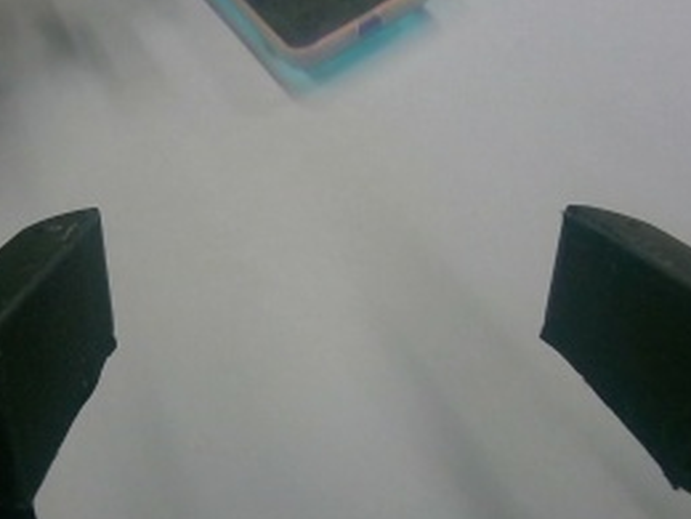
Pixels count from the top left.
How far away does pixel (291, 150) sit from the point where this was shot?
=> Approximately 24.1 centimeters.
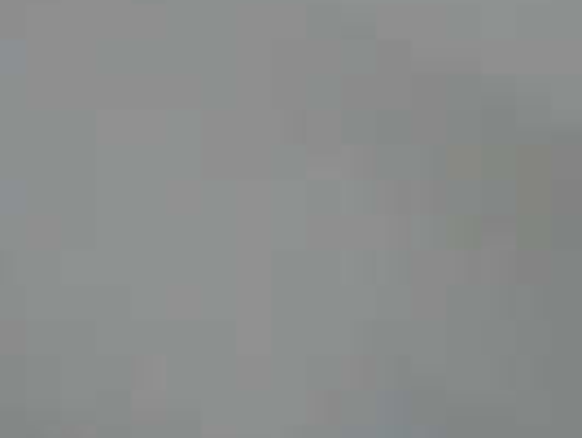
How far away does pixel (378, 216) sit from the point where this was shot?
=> Approximately 23.5 centimeters.
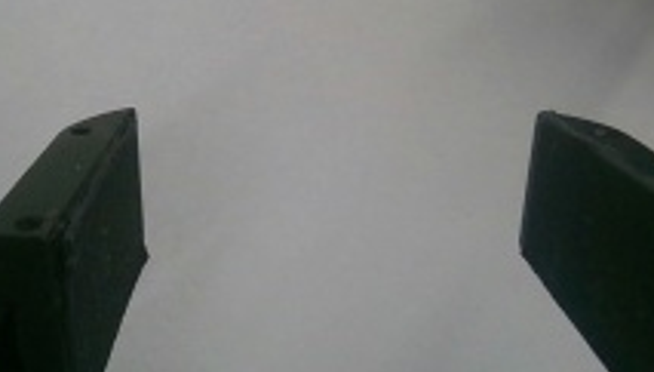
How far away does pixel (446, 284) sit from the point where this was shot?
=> Approximately 19.9 centimeters.
